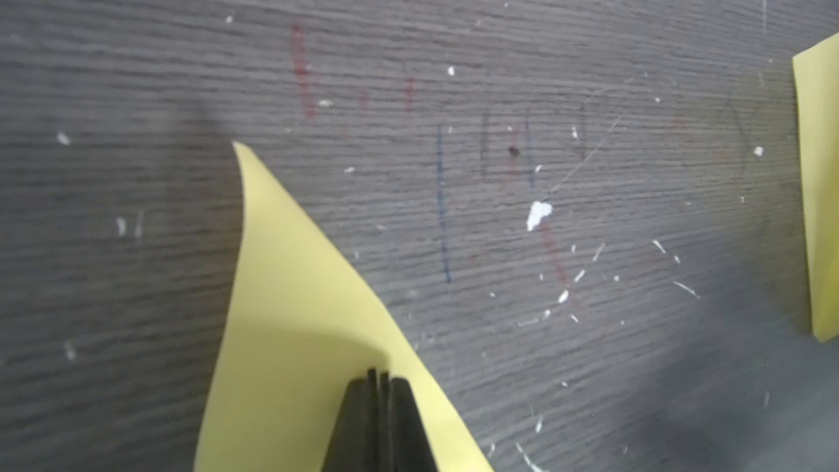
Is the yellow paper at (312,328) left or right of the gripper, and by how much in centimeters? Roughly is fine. Left 1 cm
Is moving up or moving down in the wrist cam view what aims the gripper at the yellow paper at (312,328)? Up
